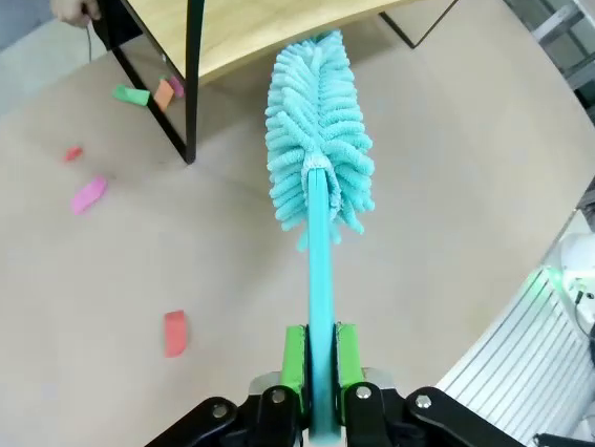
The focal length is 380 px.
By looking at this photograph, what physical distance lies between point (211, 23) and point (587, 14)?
5.637 feet

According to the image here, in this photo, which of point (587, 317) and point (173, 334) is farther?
point (587, 317)

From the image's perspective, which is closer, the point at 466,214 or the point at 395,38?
the point at 466,214

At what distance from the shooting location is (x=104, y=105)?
411 millimetres

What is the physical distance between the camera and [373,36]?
21.28 inches

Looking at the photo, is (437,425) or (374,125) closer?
(437,425)

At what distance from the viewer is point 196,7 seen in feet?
0.622

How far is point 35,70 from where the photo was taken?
1.216 metres

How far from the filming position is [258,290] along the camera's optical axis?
40.9 centimetres

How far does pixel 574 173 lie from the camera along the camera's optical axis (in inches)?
24.03

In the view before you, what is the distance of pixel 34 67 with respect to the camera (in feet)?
3.991

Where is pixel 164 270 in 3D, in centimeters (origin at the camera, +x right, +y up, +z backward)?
(-14.2, -4.9, -38.8)

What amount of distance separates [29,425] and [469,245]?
1.975ft

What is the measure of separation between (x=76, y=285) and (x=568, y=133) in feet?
2.895

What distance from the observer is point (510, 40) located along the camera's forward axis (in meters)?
0.652

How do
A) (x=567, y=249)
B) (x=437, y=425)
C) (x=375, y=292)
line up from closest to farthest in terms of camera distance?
(x=437, y=425), (x=375, y=292), (x=567, y=249)

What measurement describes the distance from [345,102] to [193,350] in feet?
0.962

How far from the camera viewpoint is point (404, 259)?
1.517 feet

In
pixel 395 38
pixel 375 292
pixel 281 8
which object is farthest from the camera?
pixel 395 38

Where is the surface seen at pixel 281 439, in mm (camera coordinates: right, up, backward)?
(-4, -55, -87)

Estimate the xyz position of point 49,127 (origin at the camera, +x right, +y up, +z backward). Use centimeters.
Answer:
(-30.1, 12.0, -38.7)

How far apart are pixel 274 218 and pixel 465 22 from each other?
21.80 inches

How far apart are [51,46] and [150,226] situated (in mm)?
1433
